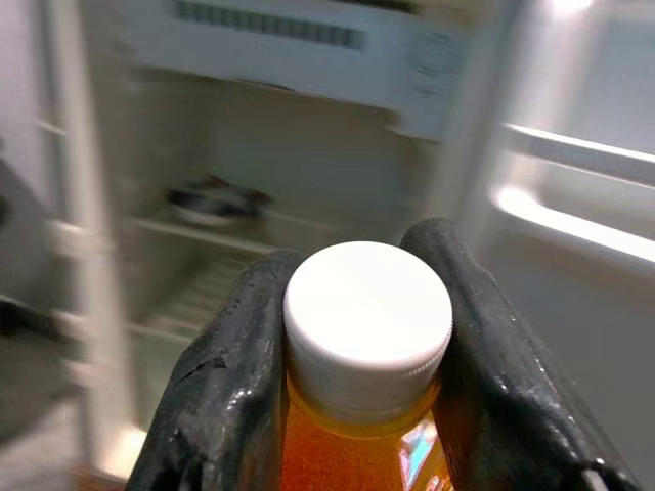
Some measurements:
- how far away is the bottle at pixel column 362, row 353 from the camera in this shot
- about 6.2 cm
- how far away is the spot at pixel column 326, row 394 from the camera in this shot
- about 6.8 cm
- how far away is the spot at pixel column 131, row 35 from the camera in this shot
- about 47.5 cm
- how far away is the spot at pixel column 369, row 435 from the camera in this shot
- about 7.0 cm
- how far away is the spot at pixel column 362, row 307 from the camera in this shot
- about 6.7 cm
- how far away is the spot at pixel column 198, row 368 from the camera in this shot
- about 6.0 cm
